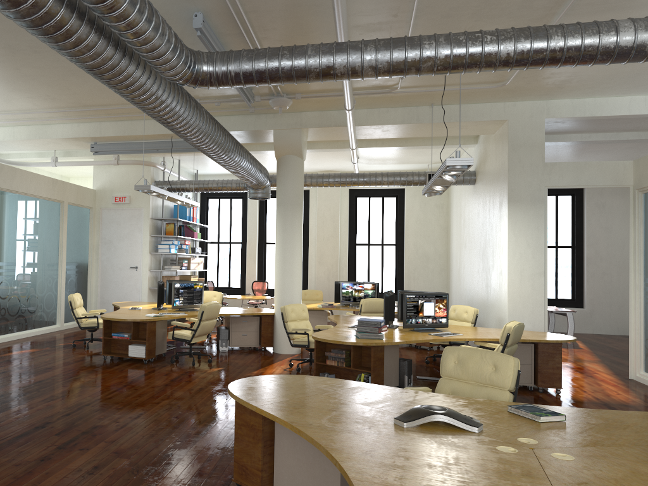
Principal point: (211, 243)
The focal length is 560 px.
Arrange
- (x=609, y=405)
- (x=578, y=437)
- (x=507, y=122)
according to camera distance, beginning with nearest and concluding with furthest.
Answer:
(x=578, y=437)
(x=609, y=405)
(x=507, y=122)

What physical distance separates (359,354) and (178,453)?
3.19 m

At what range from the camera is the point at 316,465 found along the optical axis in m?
3.63

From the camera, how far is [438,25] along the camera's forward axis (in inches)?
253

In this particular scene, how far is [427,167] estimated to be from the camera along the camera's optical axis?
51.1 feet

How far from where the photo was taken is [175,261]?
15288mm

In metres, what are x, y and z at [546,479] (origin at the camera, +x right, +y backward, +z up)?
(1.49, -2.49, -1.05)

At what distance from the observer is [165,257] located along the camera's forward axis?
51.0 feet

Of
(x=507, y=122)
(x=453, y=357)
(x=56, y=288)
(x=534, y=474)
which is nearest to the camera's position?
(x=534, y=474)

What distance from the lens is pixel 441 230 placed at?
15963 millimetres

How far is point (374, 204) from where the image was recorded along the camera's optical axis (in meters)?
23.9

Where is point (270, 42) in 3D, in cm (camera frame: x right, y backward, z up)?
(74, -704, 251)

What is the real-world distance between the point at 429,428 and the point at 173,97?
14.4 ft

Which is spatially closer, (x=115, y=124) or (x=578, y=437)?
(x=578, y=437)

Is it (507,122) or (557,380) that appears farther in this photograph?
(507,122)

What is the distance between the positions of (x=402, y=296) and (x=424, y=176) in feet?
14.3

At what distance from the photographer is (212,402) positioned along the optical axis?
21.9 feet

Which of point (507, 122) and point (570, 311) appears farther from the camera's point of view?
point (570, 311)

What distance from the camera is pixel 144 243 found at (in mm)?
14381

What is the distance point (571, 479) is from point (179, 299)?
327 inches

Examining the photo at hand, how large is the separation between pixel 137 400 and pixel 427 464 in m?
4.57

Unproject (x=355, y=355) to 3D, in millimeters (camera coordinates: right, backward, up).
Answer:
(1820, -7122, -1426)

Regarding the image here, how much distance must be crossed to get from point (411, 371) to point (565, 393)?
2137mm
